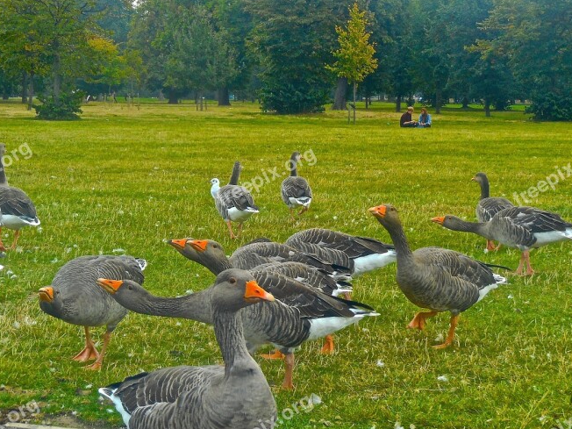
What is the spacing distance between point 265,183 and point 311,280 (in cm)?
1364

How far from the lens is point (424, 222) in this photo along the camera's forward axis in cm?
1547

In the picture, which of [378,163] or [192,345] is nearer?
[192,345]

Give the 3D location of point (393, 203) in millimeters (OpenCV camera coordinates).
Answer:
(2976, -317, 18377)

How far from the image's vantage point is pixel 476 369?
7707 millimetres

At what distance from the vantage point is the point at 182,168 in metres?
25.4

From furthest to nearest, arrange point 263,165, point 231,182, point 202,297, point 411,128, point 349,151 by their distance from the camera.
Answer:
point 411,128
point 349,151
point 263,165
point 231,182
point 202,297

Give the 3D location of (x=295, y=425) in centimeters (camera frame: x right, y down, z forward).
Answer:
(9, 200, 629)

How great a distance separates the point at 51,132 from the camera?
43.2 metres

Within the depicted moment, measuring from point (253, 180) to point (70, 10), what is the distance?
46.0 meters

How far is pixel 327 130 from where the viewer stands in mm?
47330

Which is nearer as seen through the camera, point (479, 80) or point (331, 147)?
point (331, 147)

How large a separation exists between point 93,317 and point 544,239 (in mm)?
7936

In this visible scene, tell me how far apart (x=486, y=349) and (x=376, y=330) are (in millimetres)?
1464

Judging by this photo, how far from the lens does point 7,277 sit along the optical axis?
1107cm

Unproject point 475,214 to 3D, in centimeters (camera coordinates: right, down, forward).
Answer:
(445, 0, 1555)

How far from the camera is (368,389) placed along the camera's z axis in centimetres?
719

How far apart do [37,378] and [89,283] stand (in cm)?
116

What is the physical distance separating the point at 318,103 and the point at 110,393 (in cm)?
6693

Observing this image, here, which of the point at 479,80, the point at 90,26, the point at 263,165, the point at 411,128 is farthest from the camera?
the point at 479,80

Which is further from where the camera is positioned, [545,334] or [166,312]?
[545,334]

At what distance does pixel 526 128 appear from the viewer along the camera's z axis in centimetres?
5263

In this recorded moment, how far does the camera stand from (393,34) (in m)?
77.3
